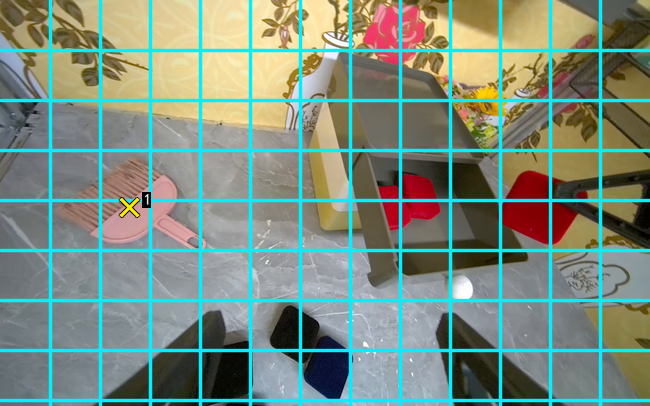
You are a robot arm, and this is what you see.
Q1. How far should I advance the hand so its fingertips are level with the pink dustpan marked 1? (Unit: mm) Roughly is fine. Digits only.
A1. 241

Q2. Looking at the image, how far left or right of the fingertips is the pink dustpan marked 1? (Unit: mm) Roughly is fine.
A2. 302 to the left

